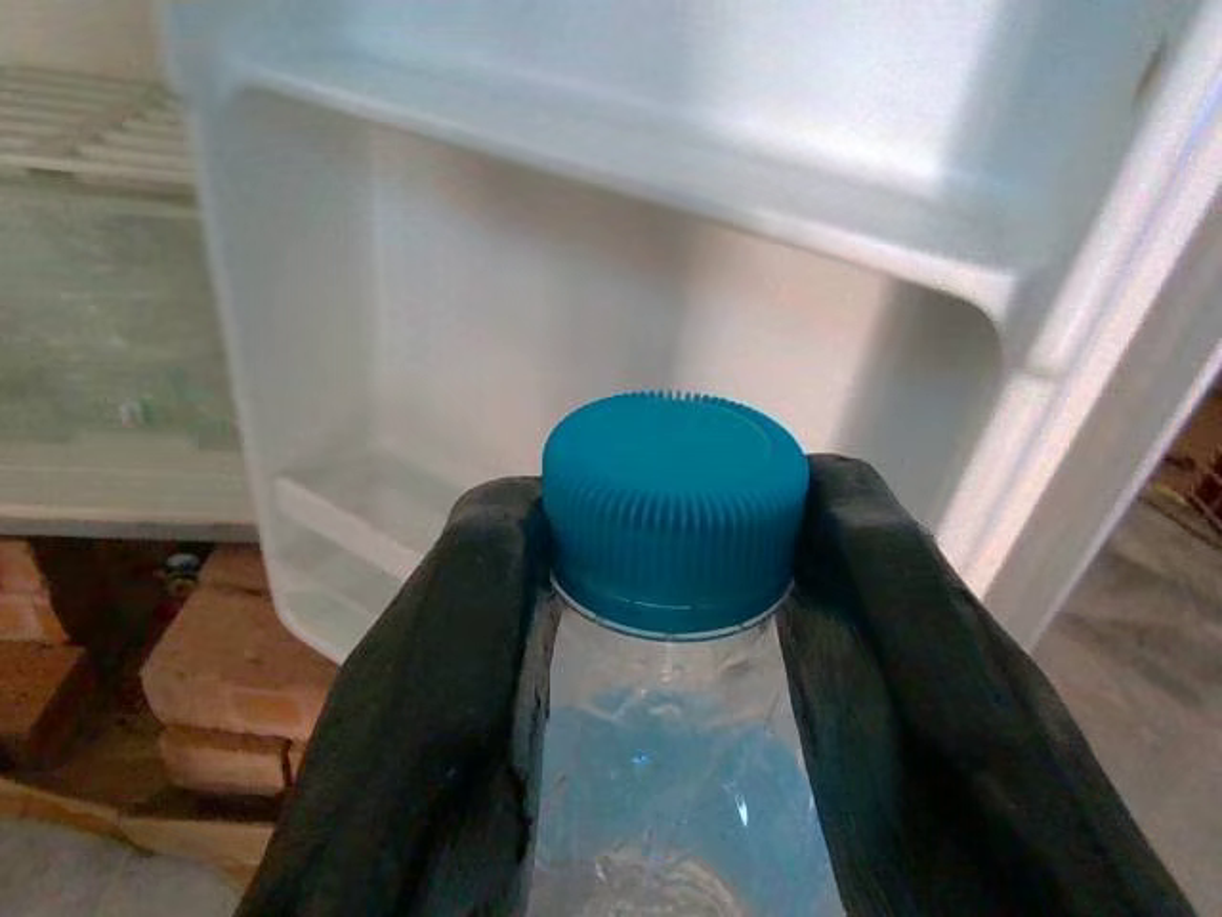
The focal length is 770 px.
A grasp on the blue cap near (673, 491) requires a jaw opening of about 0.027 m.
